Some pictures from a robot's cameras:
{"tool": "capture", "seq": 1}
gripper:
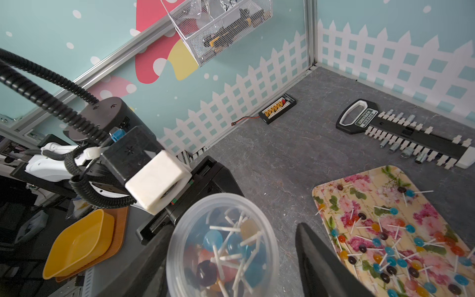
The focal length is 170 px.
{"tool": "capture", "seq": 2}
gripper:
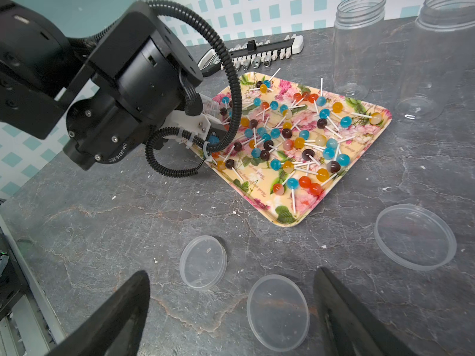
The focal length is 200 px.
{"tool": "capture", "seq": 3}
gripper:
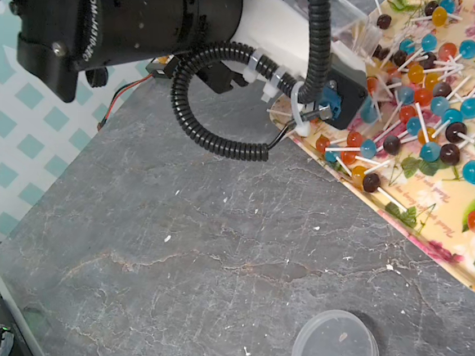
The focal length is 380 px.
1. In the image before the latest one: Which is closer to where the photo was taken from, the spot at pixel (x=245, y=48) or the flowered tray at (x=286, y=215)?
The flowered tray at (x=286, y=215).
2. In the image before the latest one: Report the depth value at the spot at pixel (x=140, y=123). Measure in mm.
181mm.
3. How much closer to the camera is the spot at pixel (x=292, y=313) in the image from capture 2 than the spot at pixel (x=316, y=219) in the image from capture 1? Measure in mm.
240mm.
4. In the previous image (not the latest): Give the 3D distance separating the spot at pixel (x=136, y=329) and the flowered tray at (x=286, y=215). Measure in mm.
187mm.
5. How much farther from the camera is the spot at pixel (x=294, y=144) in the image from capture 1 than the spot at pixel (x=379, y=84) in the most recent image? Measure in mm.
223mm.
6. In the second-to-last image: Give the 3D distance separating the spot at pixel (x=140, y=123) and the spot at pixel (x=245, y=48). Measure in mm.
447mm.
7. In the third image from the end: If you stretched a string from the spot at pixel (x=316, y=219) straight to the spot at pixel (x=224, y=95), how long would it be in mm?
537mm.
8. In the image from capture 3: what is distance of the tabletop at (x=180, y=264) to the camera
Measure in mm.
372mm.
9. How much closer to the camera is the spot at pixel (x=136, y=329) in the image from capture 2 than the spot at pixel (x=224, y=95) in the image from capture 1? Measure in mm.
628mm.
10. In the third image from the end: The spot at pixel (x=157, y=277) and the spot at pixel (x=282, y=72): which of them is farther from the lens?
The spot at pixel (x=282, y=72).
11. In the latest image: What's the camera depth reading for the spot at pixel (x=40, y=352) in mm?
416mm.
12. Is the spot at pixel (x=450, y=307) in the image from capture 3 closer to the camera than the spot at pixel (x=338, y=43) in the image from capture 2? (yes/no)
Yes.
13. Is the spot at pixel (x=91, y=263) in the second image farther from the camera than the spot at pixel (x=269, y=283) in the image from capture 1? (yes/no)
Yes.
